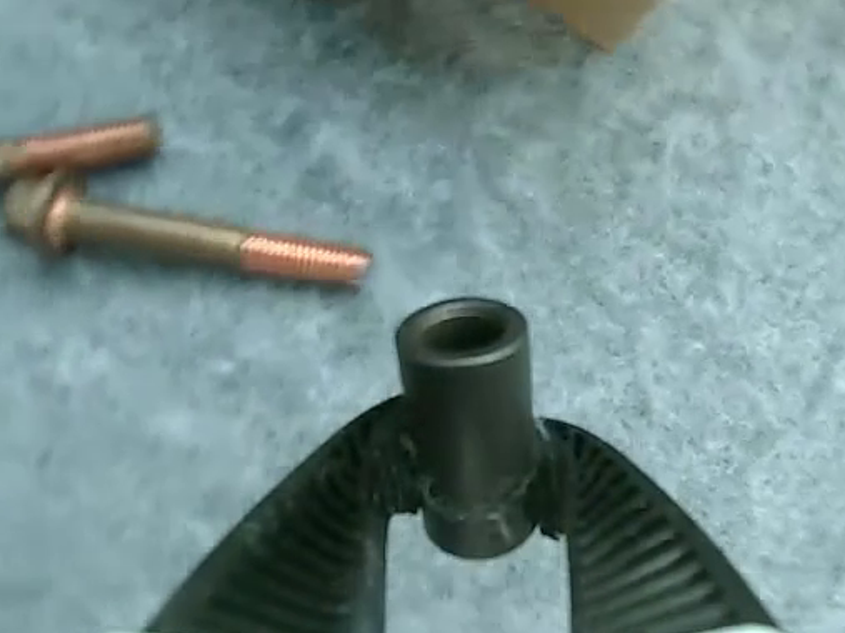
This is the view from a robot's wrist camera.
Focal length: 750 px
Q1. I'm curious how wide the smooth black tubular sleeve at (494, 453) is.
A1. 0.7 inches

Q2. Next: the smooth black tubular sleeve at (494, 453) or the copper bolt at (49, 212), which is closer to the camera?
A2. The smooth black tubular sleeve

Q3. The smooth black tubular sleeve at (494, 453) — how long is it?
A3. 1.5 inches

